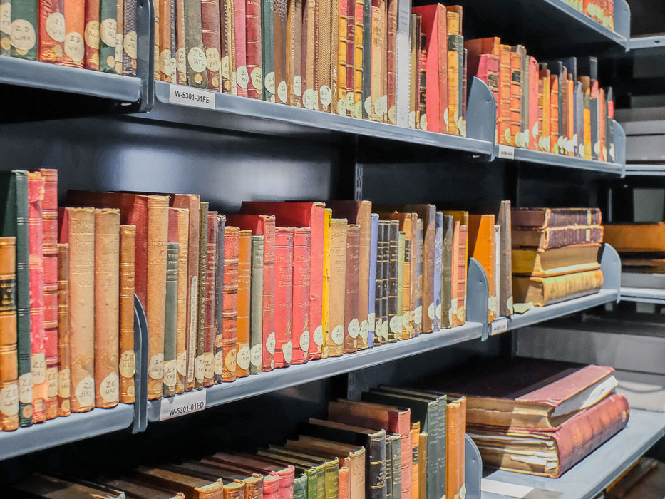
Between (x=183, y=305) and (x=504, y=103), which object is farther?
(x=504, y=103)

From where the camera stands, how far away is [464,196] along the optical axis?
2.46m

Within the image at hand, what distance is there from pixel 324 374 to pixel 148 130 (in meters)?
0.55

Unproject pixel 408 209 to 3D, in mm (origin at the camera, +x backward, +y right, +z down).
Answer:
(-1673, 162, -85)

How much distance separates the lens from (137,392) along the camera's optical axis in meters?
1.02

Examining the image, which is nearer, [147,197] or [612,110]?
[147,197]

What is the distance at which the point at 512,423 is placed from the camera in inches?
81.2

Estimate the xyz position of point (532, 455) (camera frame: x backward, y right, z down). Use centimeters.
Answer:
(-204, 52, 54)

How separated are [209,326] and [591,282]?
5.36ft

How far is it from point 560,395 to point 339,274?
100 centimetres

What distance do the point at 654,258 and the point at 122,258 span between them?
240 cm

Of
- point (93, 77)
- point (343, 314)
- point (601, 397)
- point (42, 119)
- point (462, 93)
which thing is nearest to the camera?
point (93, 77)

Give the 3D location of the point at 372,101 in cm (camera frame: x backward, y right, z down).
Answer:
(-143, 7, -27)

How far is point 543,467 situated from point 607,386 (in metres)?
0.56

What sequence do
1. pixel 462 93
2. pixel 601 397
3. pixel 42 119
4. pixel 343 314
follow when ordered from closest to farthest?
pixel 42 119, pixel 343 314, pixel 462 93, pixel 601 397

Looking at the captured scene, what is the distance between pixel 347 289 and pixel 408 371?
0.89m

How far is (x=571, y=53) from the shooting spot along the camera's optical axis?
2624 millimetres

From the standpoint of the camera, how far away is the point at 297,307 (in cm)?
131

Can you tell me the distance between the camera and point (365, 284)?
57.4 inches

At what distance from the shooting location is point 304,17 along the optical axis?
1.28 m

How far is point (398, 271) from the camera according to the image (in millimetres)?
1548

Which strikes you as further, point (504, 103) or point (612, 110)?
point (612, 110)

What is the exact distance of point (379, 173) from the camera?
2.01 meters
